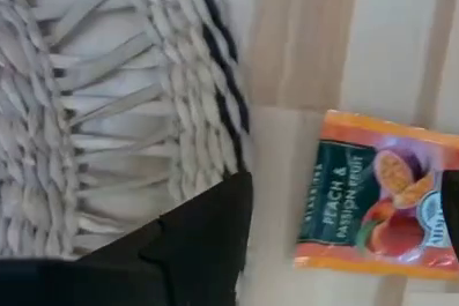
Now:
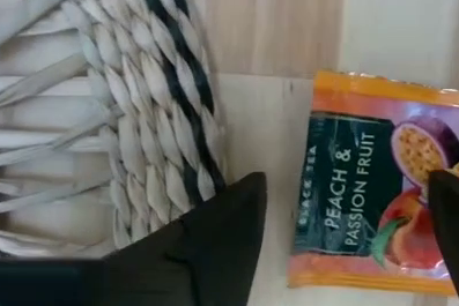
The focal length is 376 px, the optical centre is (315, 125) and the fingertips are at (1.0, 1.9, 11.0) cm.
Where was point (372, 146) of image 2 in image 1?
[361, 166]
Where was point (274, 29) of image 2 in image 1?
[296, 76]
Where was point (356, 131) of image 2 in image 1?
[350, 154]
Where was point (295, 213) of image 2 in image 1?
[302, 212]
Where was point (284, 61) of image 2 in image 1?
[301, 99]
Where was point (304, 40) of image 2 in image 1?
[317, 86]
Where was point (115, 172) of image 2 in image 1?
[173, 173]
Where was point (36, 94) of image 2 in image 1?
[122, 111]
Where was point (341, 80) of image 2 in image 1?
[343, 116]
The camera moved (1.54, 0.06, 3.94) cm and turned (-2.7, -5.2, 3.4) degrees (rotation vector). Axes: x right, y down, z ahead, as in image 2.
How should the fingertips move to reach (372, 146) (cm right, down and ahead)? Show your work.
Same point in image 1: (361, 166)
Lens distortion: small
Without the rotation = (361, 166) rotated by (2.7, 5.2, -3.4) degrees = (398, 145)
Parallax in x = 398 - 372 = 26 px
Pixels from centre = 398 - 315 = 83 px
Depth = (focal length * move right - pixels from centre * move ahead) / parallax = (376 * 1.54 - 83 * 3.94) / 26 = (579.04 - 327.02) / 26 = 252.02 / 26 = 9.7 cm
Right of the camera = (x - centre x) * depth / focal length = (372 - 315) * 9.7 / 376 = 1.5 cm
Down from the camera = (y - centre y) * depth / focal length = (146 - 125) * 9.7 / 376 = 0.5 cm
From the fingertips = (right, down, depth) - fingertips = (1.5, 0.5, 9.7) - (1.0, 1.9, 11.0) = (0.5, -1.4, -1.3) cm
If I closed now, would that point be between the fingertips? maybe
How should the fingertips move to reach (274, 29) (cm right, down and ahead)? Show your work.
Same point in image 1: (296, 76)
Lens distortion: small
Without the rotation = (296, 76) rotated by (2.7, 5.2, -3.4) degrees = (327, 58)
Parallax in x = 327 - 274 = 53 px
Pixels from centre = 327 - 315 = 12 px
Depth = (focal length * move right - pixels from centre * move ahead) / parallax = (376 * 1.54 - 12 * 3.94) / 53 = (579.04 - 47.28) / 53 = 531.76 / 53 = 10.0 cm
Right of the camera = (x - centre x) * depth / focal length = (274 - 315) * 10.0 / 376 = -1.1 cm
Down from the camera = (y - centre y) * depth / focal length = (29 - 125) * 10.0 / 376 = -2.6 cm
From the fingertips = (right, down, depth) - fingertips = (-1.1, -2.6, 10.0) - (1.0, 1.9, 11.0) = (-2.1, -4.5, -1.0) cm
If I closed now, would that point be between the fingertips? no
